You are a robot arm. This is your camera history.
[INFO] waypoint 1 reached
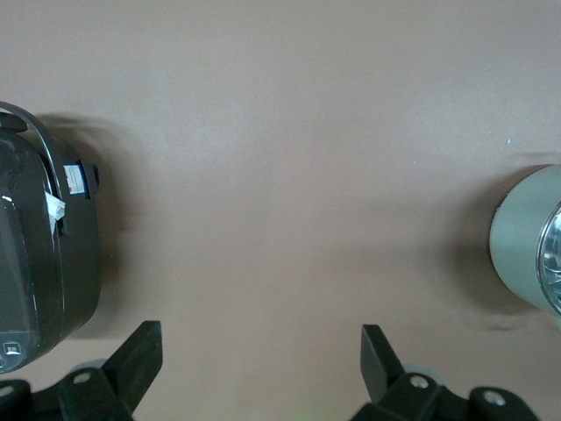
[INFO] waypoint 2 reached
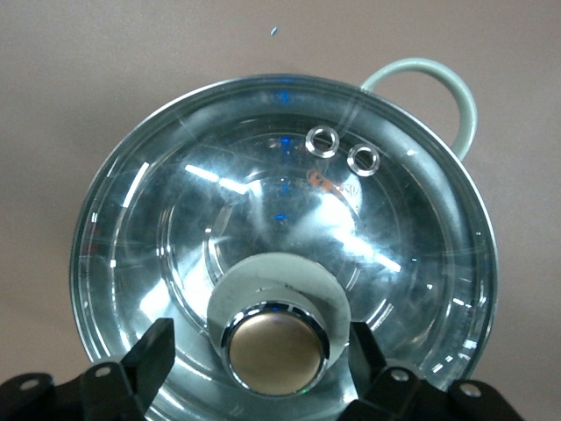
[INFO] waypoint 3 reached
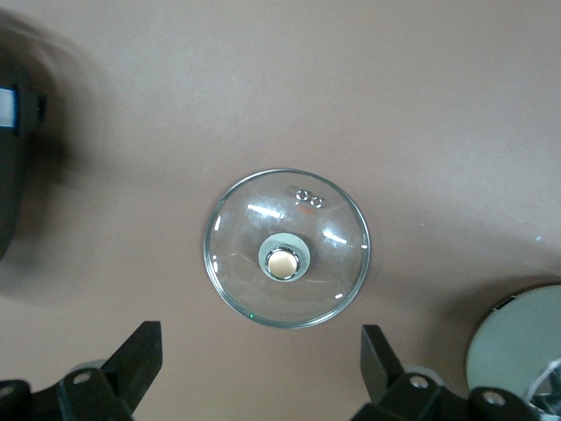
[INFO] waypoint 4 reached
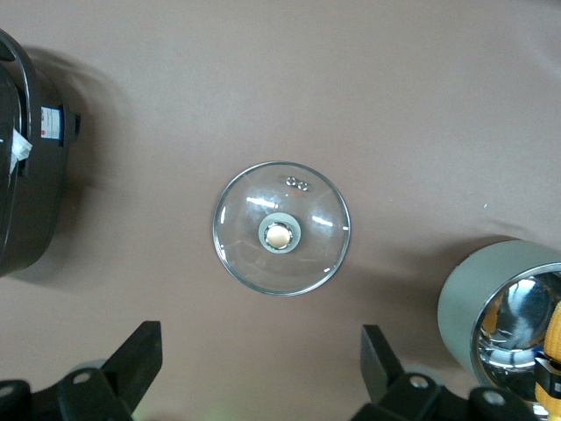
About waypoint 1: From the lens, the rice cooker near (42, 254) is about 18 inches away.
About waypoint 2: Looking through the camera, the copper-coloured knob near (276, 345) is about 5 inches away.
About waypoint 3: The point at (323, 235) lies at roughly 19 inches from the camera.
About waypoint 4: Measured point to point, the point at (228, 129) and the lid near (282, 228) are 8 inches apart.
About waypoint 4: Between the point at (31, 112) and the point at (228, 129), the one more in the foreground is the point at (31, 112).
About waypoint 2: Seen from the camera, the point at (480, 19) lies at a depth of 11 inches.
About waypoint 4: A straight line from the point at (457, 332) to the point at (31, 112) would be 27 inches long.
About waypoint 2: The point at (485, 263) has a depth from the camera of 7 inches.
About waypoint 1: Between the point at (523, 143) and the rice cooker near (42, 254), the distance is 30 inches.
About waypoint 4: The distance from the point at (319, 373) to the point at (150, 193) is 18 inches.
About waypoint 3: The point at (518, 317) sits 17 inches from the camera.
